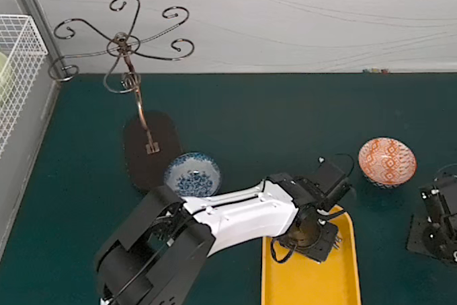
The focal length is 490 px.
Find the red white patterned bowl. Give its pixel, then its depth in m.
(387, 161), 1.059 m
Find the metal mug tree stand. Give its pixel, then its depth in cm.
(125, 47), 83.9 cm
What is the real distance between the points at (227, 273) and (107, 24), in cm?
51.0
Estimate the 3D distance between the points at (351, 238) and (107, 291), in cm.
47.3
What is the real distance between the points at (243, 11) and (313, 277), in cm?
59.6
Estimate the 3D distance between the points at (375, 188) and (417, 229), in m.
0.159
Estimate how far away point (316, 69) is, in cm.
125.9
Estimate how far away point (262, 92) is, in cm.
119.6
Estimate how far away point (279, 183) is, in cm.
69.1
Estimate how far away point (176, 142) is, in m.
1.077
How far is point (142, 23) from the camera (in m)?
0.876
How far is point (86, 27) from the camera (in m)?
0.862
